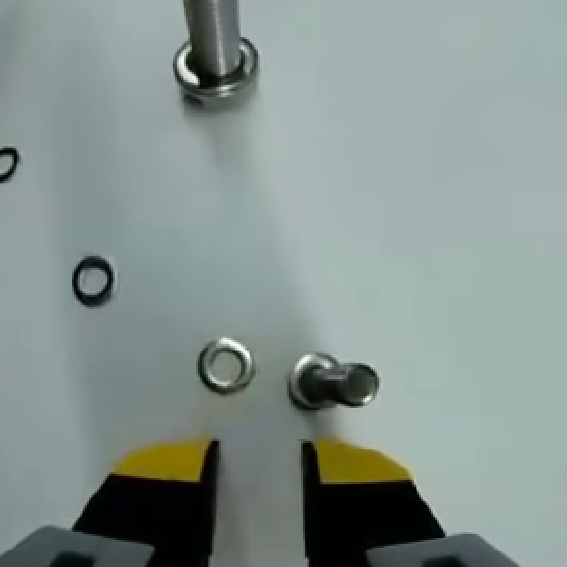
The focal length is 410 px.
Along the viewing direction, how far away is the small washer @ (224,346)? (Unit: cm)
approximately 14 cm
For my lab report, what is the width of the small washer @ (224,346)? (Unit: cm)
approximately 2 cm
